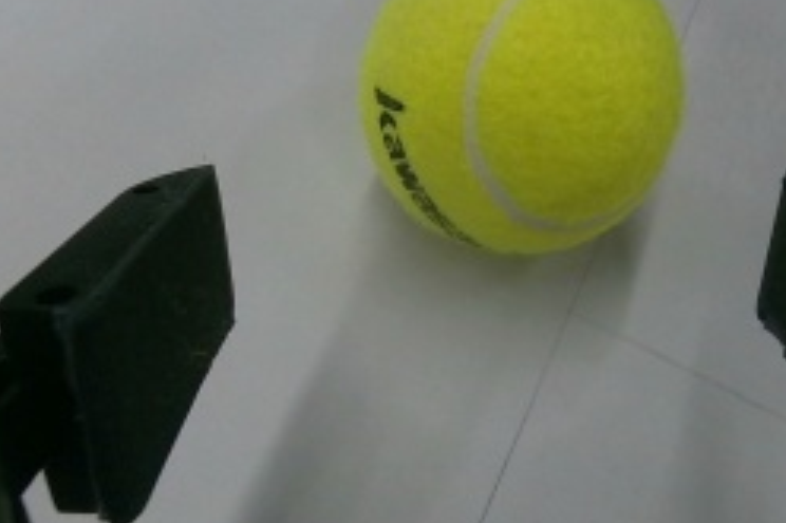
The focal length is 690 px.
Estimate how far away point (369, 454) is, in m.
0.14
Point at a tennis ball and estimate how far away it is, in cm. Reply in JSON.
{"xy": [521, 68], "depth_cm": 11.5}
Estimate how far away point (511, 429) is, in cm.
14.7
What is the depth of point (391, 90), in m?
0.13
